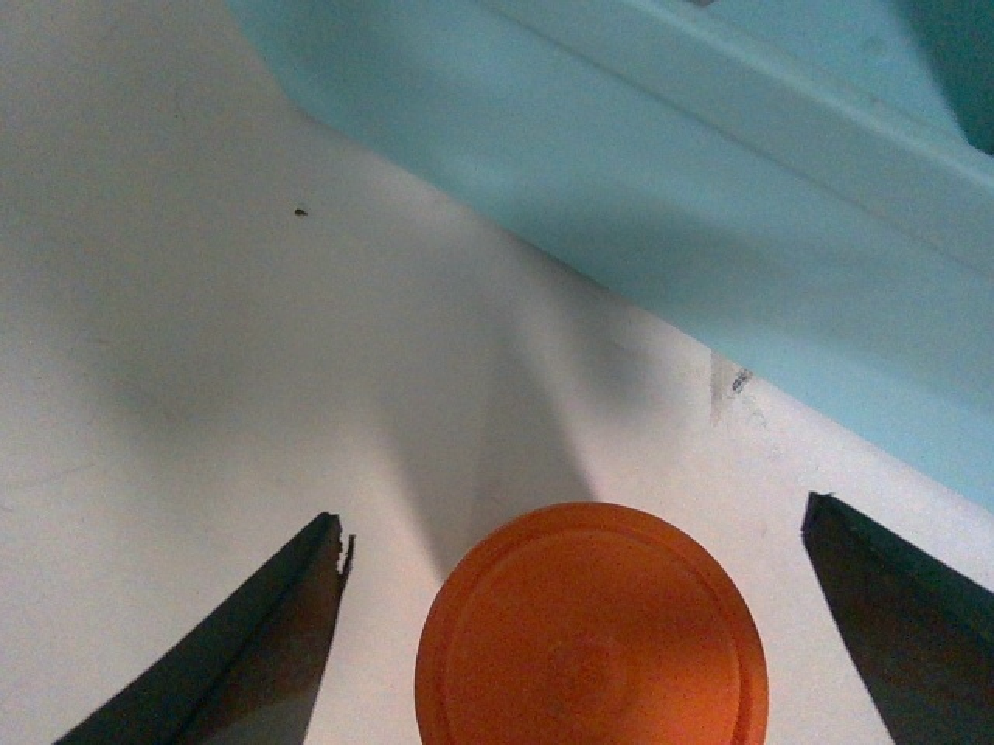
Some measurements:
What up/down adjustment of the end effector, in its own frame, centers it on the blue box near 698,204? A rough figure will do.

4 centimeters up

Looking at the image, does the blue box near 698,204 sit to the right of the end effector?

yes

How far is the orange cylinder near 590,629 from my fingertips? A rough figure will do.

about 2 centimeters

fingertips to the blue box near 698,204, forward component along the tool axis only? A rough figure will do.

about 4 centimeters

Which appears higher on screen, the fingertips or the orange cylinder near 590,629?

the fingertips

